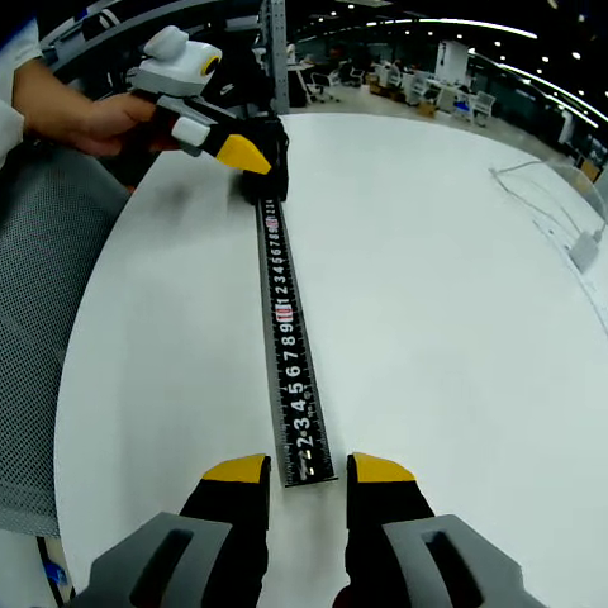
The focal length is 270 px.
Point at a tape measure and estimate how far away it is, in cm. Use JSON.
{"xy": [303, 450], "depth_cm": 12.4}
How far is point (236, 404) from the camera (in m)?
0.147
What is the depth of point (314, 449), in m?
0.125
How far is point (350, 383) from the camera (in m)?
0.155
